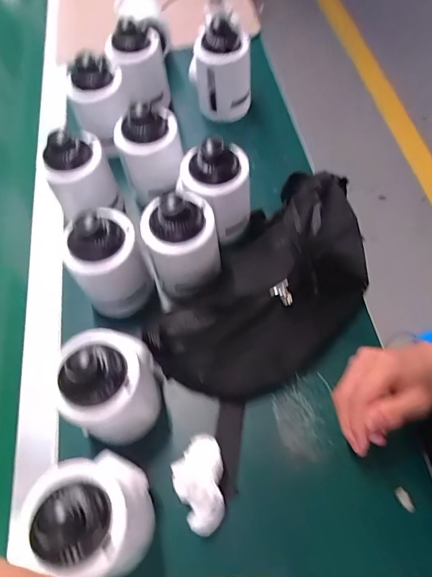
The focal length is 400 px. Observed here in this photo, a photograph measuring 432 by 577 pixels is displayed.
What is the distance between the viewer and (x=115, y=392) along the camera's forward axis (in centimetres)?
32.6

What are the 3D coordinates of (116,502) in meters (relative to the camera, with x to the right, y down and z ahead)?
(-0.071, 0.154, 0.292)

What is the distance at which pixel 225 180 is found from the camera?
42.5cm

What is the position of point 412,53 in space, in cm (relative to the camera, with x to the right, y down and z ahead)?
(81.9, -97.6, 167.0)

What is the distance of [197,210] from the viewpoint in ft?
1.336

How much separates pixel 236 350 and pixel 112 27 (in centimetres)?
71.3

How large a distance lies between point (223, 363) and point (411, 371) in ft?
0.546

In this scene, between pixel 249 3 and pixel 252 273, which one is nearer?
pixel 252 273

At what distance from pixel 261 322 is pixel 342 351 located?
94 mm

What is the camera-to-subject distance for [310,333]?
1.373ft

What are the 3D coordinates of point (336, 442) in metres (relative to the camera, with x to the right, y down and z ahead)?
(0.116, 0.148, 0.385)

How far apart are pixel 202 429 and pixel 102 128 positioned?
413 millimetres

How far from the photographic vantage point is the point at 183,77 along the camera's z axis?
2.248ft

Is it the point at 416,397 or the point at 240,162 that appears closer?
the point at 416,397

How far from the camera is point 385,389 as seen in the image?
33.4 centimetres

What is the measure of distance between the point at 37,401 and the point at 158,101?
0.495 meters

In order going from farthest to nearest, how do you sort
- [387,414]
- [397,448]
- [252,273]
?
[252,273] > [397,448] > [387,414]

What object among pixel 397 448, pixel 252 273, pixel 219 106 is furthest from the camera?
pixel 219 106

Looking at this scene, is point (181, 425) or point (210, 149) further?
point (181, 425)

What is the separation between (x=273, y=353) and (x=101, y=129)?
1.242 feet

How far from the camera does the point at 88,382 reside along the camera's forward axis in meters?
0.310

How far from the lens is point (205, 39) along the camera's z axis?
0.513 metres

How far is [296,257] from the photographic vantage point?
0.408 metres
